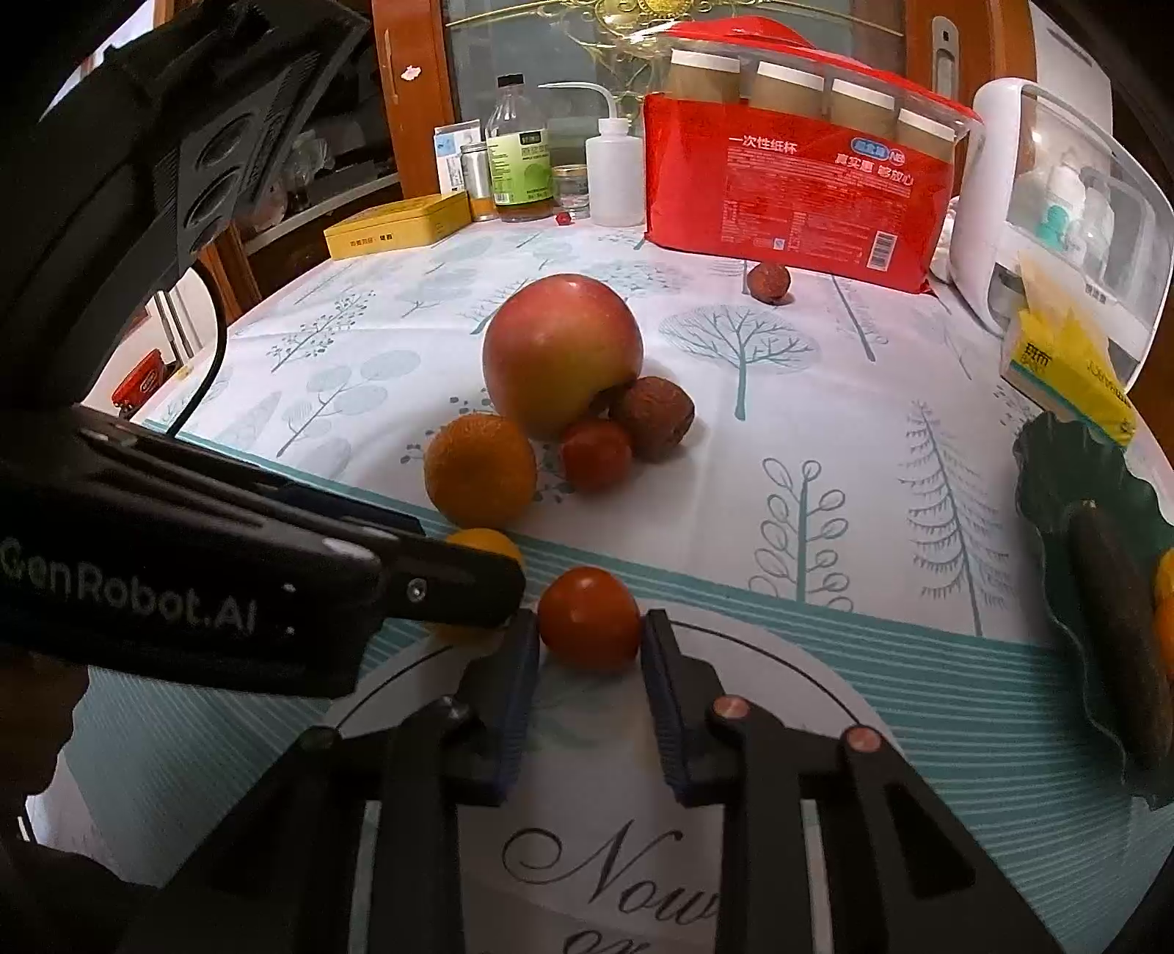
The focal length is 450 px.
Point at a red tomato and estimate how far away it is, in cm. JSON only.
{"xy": [589, 618], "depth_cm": 11.2}
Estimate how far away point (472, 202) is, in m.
0.47
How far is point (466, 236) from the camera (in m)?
0.44
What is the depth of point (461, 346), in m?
0.25
